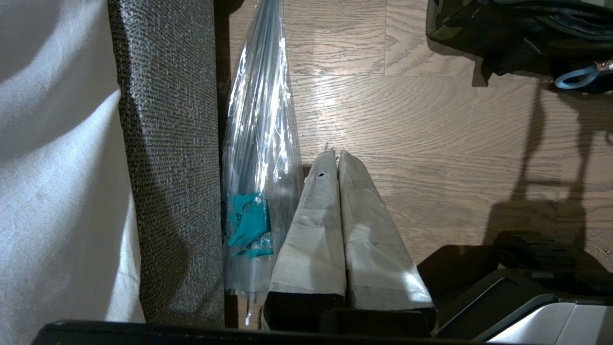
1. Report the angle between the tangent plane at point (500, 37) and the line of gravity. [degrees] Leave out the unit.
1
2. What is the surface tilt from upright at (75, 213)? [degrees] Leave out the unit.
0
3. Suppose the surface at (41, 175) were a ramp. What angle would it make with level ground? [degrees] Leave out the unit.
78
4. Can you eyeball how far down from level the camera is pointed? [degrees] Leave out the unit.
84
